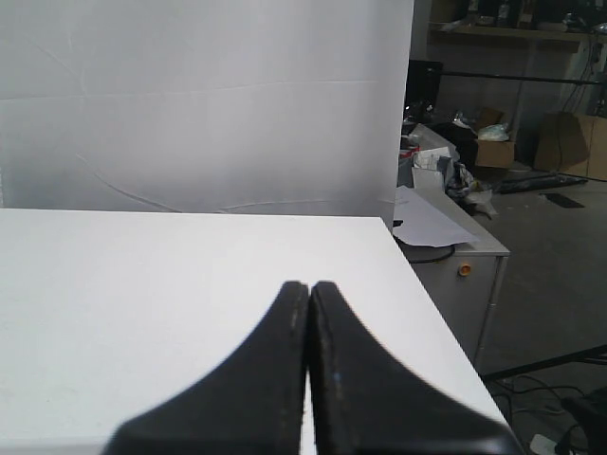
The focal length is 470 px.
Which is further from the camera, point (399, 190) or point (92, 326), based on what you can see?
point (399, 190)

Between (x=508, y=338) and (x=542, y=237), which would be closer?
(x=508, y=338)

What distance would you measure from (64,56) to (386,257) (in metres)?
0.560

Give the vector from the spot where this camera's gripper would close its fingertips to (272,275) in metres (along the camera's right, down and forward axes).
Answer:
(-0.038, 0.046, 0.442)

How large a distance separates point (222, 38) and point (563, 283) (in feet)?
6.927

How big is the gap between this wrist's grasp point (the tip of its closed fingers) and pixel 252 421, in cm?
6.4

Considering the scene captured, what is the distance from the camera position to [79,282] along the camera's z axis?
51.6 centimetres

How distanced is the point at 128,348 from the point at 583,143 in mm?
3752

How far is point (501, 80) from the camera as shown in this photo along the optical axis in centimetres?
358.8

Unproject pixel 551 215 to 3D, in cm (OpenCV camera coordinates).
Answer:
(159.4, 4.2, 302.2)

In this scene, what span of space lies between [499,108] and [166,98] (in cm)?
344.2

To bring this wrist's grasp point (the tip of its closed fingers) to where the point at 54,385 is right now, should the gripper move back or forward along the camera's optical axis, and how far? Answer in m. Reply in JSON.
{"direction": "forward", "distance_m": 0.257}

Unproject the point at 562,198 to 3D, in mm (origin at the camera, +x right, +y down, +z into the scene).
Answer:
(1849, -75, 3354)

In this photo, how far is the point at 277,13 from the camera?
0.715m

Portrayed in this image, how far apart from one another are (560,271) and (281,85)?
2.108 meters

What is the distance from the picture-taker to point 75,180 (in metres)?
0.776

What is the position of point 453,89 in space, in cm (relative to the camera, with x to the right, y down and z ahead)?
(116.0, -91.9, 361.0)

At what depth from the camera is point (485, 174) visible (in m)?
3.286

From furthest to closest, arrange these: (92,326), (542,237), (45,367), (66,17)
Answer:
1. (542,237)
2. (66,17)
3. (92,326)
4. (45,367)

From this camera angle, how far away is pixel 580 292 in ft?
7.084

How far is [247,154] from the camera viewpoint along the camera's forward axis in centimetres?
78.9

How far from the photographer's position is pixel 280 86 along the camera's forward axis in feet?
2.474

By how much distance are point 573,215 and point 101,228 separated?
314.9 cm

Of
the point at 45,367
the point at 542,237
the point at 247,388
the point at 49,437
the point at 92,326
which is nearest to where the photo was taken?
the point at 247,388

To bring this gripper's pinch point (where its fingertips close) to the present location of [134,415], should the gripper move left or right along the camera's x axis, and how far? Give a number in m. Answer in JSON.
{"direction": "left", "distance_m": 0.128}

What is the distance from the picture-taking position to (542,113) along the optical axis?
3.646 metres

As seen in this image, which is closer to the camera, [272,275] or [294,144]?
[272,275]
